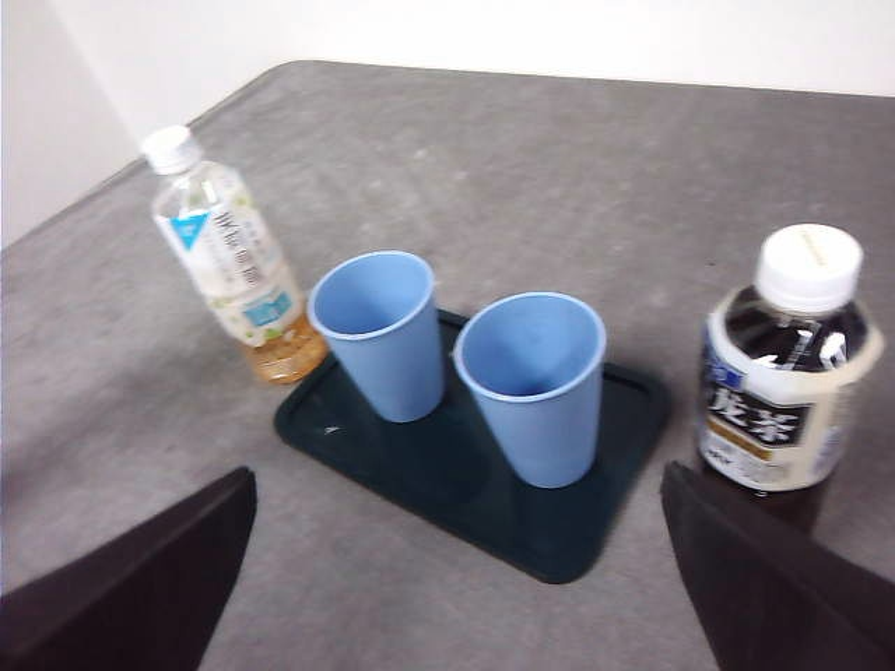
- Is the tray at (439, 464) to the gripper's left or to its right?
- Horizontally, the tray at (439, 464) is offset from the gripper to the left.
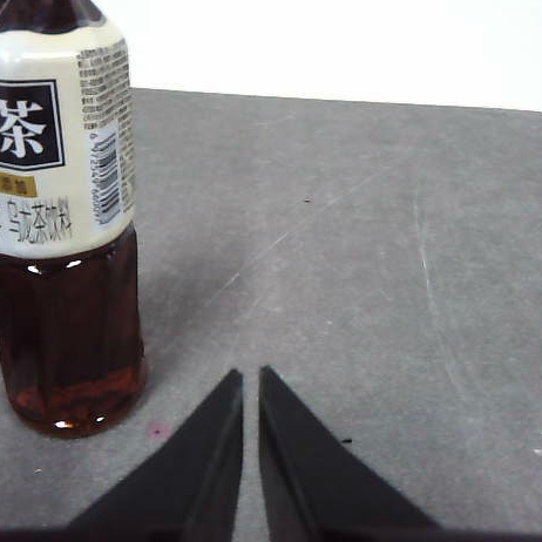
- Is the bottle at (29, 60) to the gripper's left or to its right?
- Horizontally, the bottle at (29, 60) is offset from the gripper to the left.
